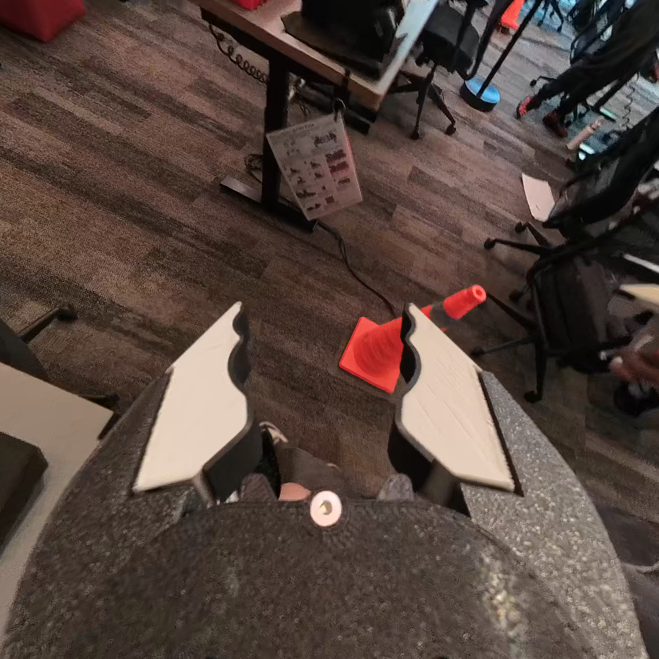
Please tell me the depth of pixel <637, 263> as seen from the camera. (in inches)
Approximately 11.4 inches
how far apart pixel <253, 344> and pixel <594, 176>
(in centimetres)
Approximately 202.8 centimetres
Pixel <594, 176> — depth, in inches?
Approximately 59.5 inches
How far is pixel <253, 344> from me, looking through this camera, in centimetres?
Approximately 127.7 centimetres
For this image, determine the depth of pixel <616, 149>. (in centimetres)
Approximately 261.8 centimetres
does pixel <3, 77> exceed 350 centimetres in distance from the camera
Nope
